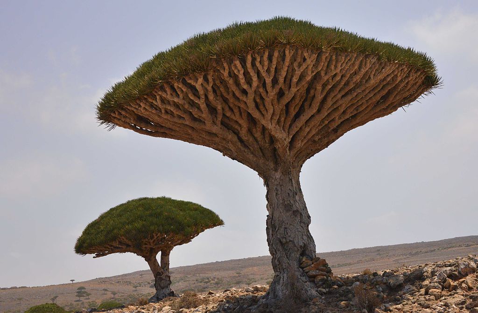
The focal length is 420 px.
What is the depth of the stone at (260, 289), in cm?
1034.8
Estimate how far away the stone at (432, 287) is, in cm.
704.7
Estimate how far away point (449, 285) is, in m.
7.020
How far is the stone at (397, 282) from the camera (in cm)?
781.6
